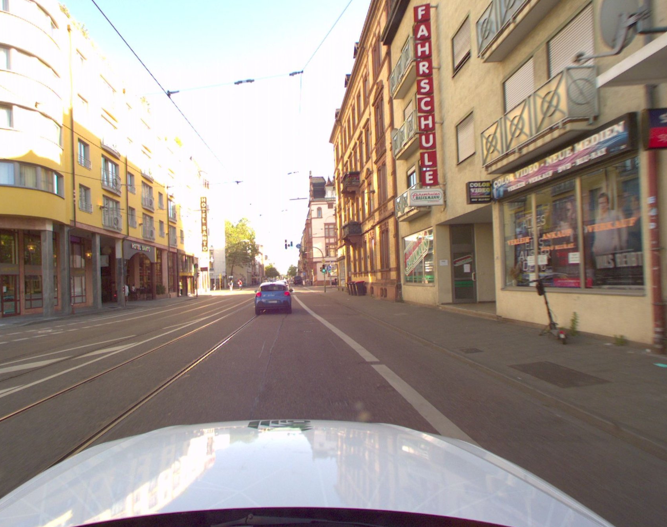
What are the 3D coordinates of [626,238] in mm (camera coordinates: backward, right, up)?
(-7778, 5117, 424)

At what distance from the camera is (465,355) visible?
294 inches

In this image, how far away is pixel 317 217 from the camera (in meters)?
76.7

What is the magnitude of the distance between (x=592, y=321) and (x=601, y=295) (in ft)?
1.80

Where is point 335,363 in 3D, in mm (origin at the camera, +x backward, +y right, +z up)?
(-7040, -18, -1815)

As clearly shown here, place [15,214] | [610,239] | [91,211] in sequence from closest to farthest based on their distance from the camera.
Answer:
1. [610,239]
2. [15,214]
3. [91,211]

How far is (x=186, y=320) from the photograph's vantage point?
1572 centimetres

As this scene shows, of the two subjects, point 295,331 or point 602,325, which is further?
point 295,331

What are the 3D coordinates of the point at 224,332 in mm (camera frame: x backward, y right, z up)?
(-11308, -3393, -2095)

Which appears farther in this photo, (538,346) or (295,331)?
(295,331)

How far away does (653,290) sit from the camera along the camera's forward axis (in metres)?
6.62

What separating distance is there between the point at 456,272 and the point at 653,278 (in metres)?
8.95

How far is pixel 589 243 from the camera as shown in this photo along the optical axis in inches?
338

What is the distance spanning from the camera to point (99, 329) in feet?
43.4

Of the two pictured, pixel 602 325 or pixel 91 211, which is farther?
pixel 91 211

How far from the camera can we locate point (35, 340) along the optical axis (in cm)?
1081

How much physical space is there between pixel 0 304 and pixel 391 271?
2081 cm

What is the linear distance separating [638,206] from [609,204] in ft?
3.95

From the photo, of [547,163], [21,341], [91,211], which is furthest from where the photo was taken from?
[91,211]

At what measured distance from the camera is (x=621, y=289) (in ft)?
24.4

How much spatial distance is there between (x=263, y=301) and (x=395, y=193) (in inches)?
352

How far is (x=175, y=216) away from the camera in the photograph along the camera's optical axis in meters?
40.0

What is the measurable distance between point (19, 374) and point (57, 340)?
522 centimetres
